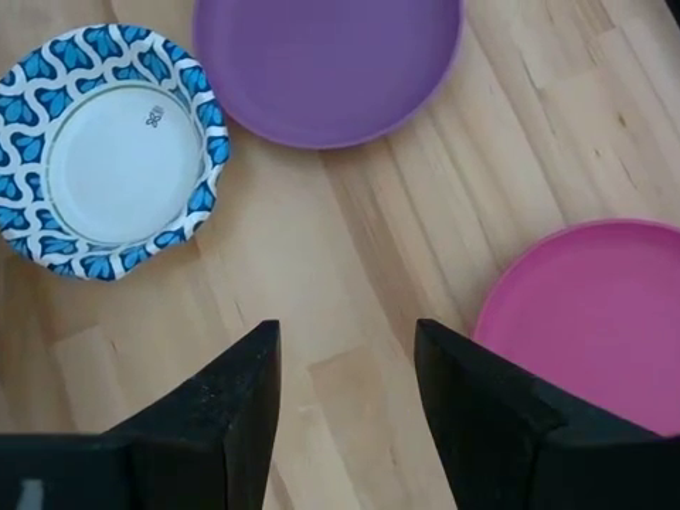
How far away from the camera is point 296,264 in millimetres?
340

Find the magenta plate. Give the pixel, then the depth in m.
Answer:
(609, 326), 0.324 m

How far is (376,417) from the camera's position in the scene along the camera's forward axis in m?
0.326

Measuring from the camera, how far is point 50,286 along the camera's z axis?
34.6 centimetres

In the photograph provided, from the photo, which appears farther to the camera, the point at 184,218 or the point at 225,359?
the point at 184,218

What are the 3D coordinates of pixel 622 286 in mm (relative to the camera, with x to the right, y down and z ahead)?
(193, 22, 325)

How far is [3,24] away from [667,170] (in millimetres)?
538

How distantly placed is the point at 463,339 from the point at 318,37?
0.320 m

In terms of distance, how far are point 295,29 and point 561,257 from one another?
258 millimetres

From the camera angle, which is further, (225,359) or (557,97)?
(557,97)

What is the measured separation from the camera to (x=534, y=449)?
62mm

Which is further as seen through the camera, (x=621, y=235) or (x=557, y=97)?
(x=557, y=97)

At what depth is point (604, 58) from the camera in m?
0.347

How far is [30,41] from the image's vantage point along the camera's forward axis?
36.9 cm

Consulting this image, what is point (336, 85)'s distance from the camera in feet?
1.139

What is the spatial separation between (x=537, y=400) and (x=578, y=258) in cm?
28.5

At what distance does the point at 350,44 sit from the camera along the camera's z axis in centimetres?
35.1

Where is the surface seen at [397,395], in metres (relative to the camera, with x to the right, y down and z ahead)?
(0.040, 0.100, 0.327)
